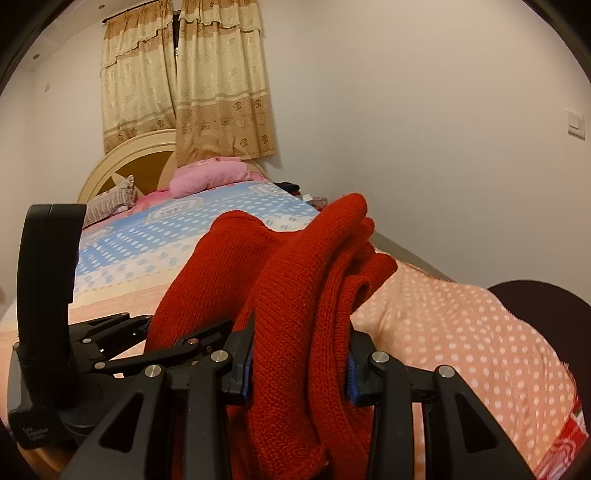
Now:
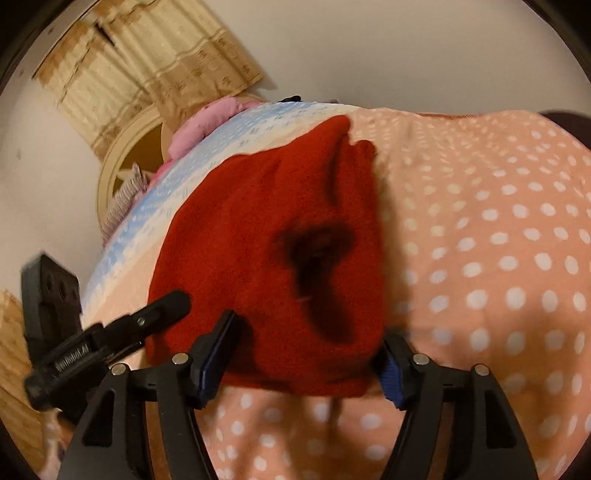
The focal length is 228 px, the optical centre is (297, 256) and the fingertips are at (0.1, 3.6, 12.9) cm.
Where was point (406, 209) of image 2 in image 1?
[393, 347]
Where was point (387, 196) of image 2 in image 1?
[384, 338]
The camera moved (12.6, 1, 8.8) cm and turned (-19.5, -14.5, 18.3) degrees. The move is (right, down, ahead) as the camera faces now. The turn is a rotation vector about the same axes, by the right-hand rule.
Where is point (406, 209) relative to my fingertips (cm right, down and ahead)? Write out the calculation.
Same point in image 1: (393, 347)
Lens distortion: too large to triangulate
Estimated depth ≈ 14.2 cm
Right of the camera ≈ 7.4 cm
Down from the camera ≈ -3.2 cm
Offset = (right, down, depth) - fingertips = (7.4, -3.2, 14.2) - (0.1, 3.6, 12.9) = (7.3, -6.8, 1.3) cm
Between the fingers? no
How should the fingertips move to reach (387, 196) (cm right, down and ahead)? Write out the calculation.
Same point in image 1: (384, 338)
Lens distortion: too large to triangulate
Estimated depth ≈ 15.8 cm
Right of the camera ≈ 6.7 cm
Down from the camera ≈ -4.5 cm
Offset = (right, down, depth) - fingertips = (6.7, -4.5, 15.8) - (0.1, 3.6, 12.9) = (6.6, -8.1, 2.9) cm
Between the fingers? no
